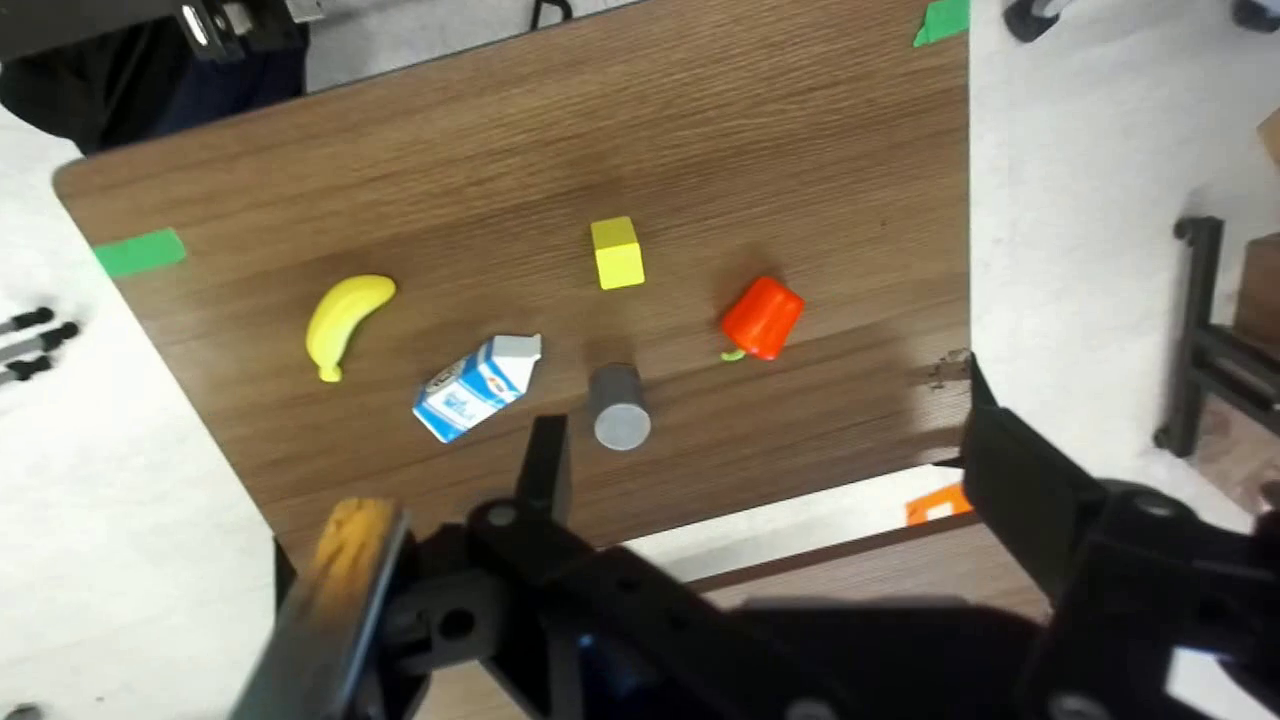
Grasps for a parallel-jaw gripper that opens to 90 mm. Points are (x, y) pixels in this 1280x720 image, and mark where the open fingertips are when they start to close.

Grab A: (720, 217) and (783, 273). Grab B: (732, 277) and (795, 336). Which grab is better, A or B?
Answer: B

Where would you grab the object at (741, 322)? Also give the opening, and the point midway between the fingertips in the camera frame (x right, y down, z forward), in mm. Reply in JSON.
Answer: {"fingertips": [[720, 290], [797, 330]], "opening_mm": 76, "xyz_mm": [92, -41, 583]}

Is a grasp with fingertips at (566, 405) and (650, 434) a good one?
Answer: Yes

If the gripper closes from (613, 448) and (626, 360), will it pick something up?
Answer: Yes

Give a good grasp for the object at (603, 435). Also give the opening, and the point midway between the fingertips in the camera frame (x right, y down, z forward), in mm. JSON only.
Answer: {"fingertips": [[579, 411], [656, 399]], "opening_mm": 62, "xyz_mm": [-20, 34, 581]}

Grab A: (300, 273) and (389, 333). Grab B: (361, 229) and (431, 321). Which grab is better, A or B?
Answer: A

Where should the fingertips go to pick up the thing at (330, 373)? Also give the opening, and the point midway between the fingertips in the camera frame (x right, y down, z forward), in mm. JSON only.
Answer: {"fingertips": [[306, 297], [369, 331]], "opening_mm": 49, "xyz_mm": [-227, -36, 547]}

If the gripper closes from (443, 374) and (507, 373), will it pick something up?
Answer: No

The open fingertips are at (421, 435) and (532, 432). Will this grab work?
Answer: No

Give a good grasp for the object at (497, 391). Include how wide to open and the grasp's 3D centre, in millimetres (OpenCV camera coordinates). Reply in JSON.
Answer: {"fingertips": [[416, 373], [533, 374]], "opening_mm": 90, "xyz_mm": [-132, 9, 576]}

